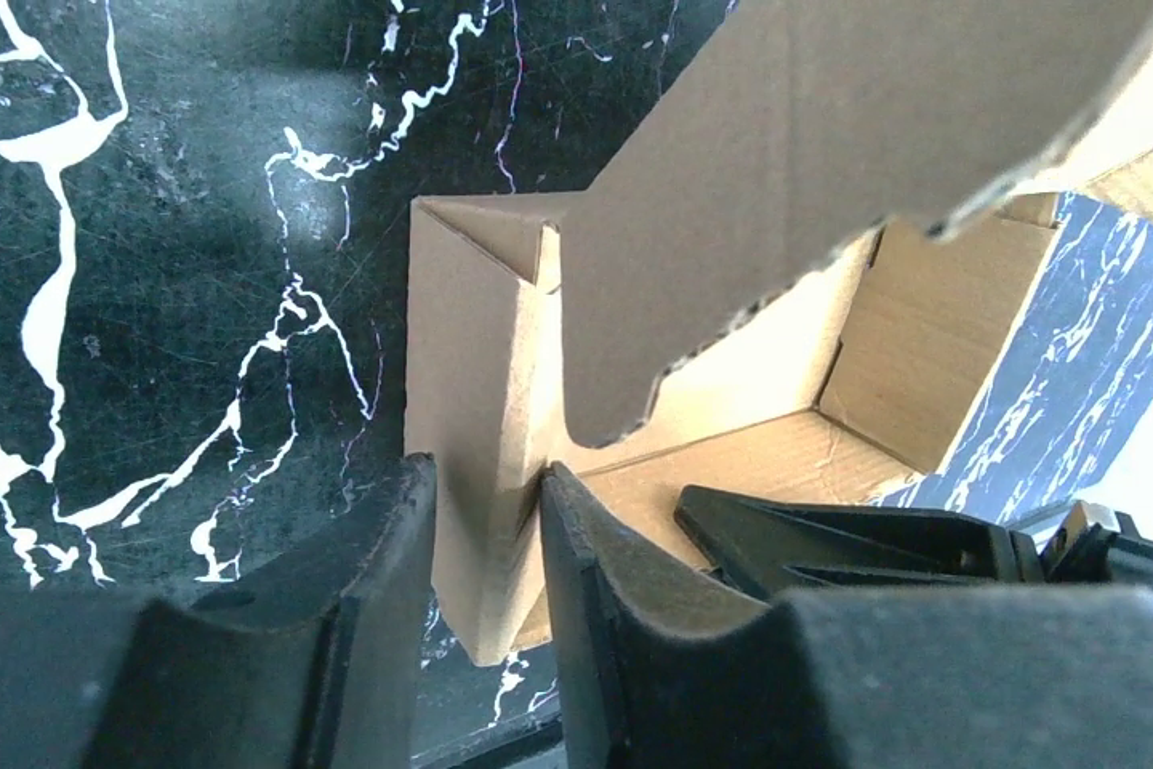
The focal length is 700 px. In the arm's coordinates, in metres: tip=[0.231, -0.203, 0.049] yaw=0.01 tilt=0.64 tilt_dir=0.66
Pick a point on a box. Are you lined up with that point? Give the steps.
Box: at (755, 300)
Going straight down, the gripper lands at: (439, 427)
Offset right in the picture ≈ -0.001 m
Offset up in the picture ≈ 0.061 m
Picture right, in the arm's axes = (cos(yaw), sin(yaw)) = (cos(0.01), sin(0.01)) = (1.000, 0.010)
Picture up, in the arm's axes = (-sin(yaw), cos(yaw)) = (-0.010, 1.000)
Move = offset right · picture right + offset up · picture up = -0.001 · (1.000, 0.010) + 0.061 · (-0.010, 1.000) = (-0.002, 0.061) m
New position = tip + move = (0.231, -0.203) + (-0.002, 0.061) = (0.229, -0.142) m
Distance to move = √((-0.002)² + 0.061²) = 0.061 m
Lined up (within 0.02 m)? 0.061 ≥ 0.02, so no
